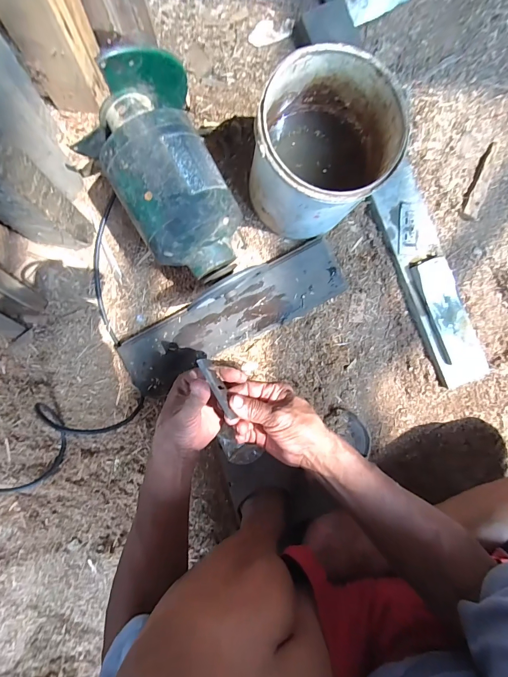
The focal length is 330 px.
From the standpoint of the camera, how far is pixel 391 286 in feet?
1.850

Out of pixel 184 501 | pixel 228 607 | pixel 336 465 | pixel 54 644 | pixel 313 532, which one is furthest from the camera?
pixel 54 644

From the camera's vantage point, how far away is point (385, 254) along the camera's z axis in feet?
1.825

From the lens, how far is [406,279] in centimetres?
54.8

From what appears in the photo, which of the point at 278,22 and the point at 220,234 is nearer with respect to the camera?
the point at 220,234

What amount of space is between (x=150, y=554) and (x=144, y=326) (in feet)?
1.091

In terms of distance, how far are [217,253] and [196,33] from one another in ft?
1.416

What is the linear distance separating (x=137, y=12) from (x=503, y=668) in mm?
816

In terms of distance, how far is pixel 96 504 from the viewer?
567 millimetres

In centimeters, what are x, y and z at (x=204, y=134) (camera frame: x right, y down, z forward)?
(-8.2, -33.8, 54.4)

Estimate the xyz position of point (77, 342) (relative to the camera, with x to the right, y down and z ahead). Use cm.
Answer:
(-30.0, 0.7, 55.9)

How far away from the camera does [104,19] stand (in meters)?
0.474

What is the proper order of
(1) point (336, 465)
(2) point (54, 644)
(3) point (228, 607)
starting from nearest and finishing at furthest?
(3) point (228, 607) → (1) point (336, 465) → (2) point (54, 644)

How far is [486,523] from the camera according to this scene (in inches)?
16.85

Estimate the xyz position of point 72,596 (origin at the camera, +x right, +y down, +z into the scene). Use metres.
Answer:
(-0.310, 0.442, 0.563)

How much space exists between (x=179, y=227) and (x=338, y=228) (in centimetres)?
30.6

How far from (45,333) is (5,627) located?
485 millimetres

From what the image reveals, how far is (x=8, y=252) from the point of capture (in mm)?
544

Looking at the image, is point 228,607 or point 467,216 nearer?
point 228,607

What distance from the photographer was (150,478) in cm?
40.2

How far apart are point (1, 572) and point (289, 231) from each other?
71.7 cm

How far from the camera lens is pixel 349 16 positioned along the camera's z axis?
525 millimetres

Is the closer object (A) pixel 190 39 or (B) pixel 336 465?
(B) pixel 336 465
